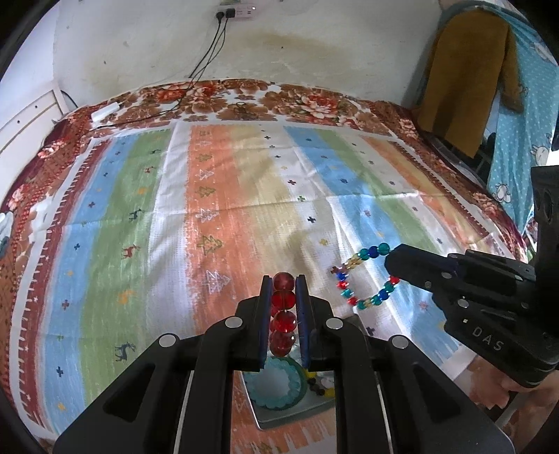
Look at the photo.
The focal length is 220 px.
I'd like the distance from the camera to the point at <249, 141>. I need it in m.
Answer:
0.581 metres.
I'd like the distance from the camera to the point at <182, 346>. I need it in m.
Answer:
0.065 metres.
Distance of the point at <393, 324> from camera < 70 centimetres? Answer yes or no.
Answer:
Yes.
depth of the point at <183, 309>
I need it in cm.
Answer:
25.2 centimetres.
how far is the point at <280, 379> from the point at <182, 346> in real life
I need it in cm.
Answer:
20.3 centimetres.
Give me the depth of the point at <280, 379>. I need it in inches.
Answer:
8.4 inches.
